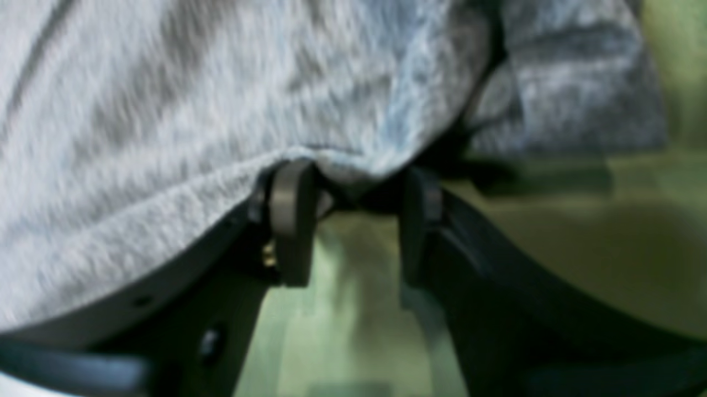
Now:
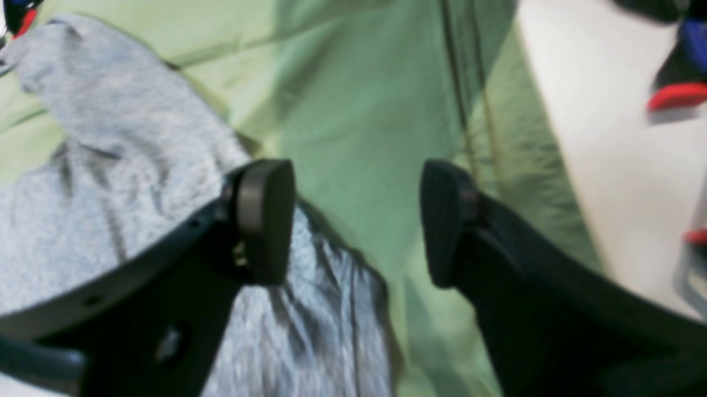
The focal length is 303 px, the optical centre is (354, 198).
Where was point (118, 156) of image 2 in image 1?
out of view
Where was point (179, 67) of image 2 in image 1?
out of view
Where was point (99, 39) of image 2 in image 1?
out of view
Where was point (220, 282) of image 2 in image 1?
on the gripper
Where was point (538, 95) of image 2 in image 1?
out of view
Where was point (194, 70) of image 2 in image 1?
out of view
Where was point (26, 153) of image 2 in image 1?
out of view
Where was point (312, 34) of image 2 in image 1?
out of view
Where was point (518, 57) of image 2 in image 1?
out of view
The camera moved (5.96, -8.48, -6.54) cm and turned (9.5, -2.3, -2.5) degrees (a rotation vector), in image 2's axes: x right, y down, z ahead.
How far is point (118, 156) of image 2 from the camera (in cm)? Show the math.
Same point in image 1: out of view, so can't triangulate
Depth ≈ 27.2 cm
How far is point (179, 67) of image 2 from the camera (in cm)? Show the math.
Same point in image 1: out of view, so can't triangulate
Depth ≈ 27.7 cm
